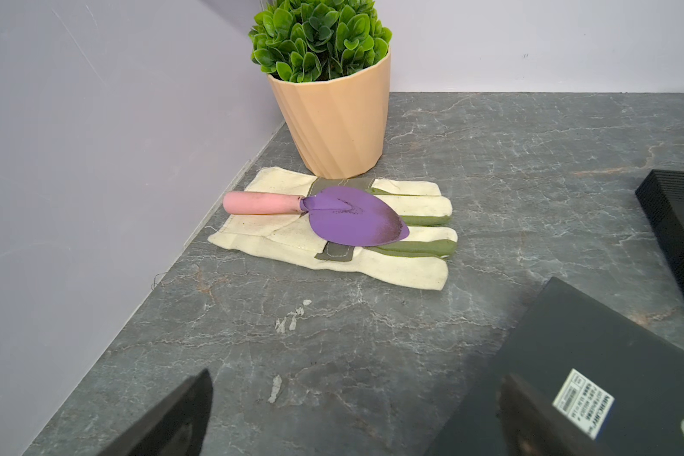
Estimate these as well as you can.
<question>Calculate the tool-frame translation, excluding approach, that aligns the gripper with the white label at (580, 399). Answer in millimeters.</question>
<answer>right: 136 mm, down: 72 mm</answer>
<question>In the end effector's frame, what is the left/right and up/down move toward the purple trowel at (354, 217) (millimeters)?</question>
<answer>right: 10 mm, down: 33 mm</answer>
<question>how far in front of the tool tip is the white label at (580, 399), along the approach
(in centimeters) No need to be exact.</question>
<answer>5 cm</answer>
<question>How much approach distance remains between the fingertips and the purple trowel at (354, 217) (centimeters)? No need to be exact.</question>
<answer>20 cm</answer>
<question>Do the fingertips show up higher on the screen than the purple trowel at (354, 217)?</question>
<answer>no</answer>
